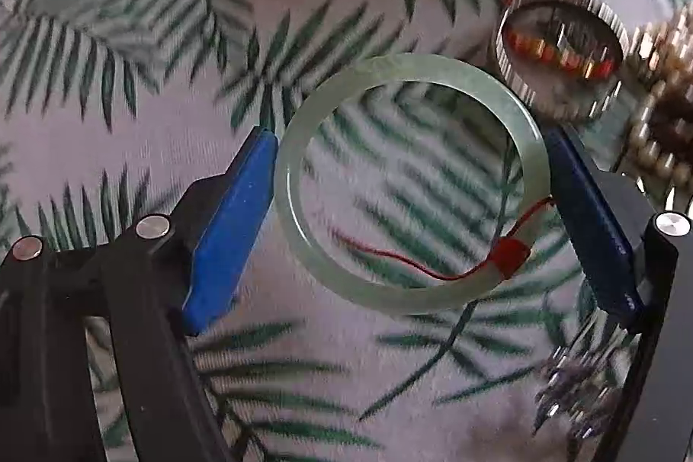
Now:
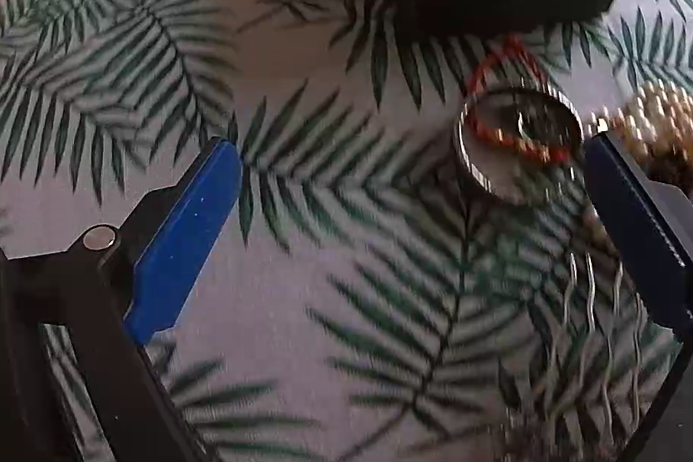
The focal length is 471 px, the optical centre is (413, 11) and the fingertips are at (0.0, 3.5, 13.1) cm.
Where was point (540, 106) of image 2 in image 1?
[580, 21]
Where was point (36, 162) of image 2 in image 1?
[43, 92]
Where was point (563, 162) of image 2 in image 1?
[605, 77]
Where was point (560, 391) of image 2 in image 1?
[610, 331]
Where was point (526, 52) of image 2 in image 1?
out of view
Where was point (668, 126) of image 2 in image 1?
out of view
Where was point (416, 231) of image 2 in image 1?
[453, 148]
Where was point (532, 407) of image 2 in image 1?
[581, 347]
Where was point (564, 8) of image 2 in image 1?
out of view
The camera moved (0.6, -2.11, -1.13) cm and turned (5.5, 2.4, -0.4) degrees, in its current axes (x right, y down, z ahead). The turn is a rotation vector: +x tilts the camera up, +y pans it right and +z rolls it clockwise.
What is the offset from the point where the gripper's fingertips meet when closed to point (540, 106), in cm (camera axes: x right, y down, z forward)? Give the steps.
Same point in image 1: (580, 21)
Lens distortion: too large to triangulate
Depth ≈ 20.8 cm
Right of the camera ≈ 5.9 cm
Down from the camera ≈ 4.4 cm
Offset = (right, down, depth) - fingertips = (5.9, 4.4, 20.8) - (0.0, 3.5, 13.1) = (5.9, 0.9, 7.7) cm
If I closed now, would that point be between the fingertips? no
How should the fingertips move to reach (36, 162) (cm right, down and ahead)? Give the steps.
Same point in image 1: (43, 92)
Lens distortion: too large to triangulate
Depth ≈ 15.8 cm
Right of the camera ≈ -17.6 cm
Down from the camera ≈ 7.0 cm
Offset = (right, down, depth) - fingertips = (-17.6, 7.0, 15.8) - (0.0, 3.5, 13.1) = (-17.6, 3.5, 2.7) cm
If I closed now, would that point be between the fingertips? no
